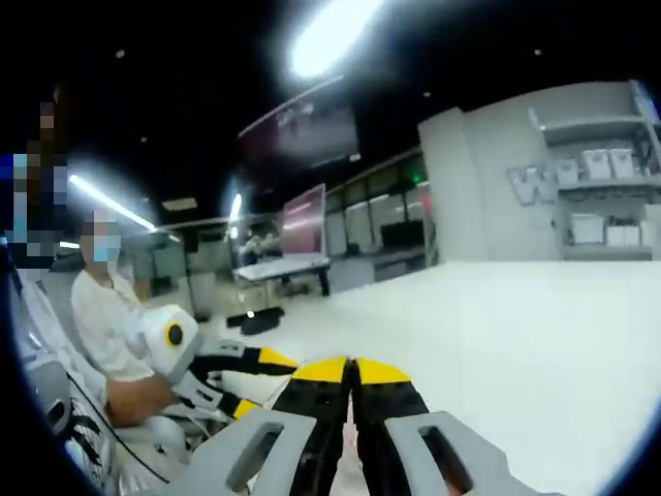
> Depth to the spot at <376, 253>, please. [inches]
roughly 99.8 inches
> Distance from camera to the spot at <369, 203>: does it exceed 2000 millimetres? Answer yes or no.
yes
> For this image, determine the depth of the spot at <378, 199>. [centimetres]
roughly 426.1 centimetres
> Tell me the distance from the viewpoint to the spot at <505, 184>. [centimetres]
roughly 202.8 centimetres
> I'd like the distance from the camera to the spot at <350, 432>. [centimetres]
roughly 15.9 centimetres
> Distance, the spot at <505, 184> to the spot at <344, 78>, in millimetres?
roughly 2448 millimetres
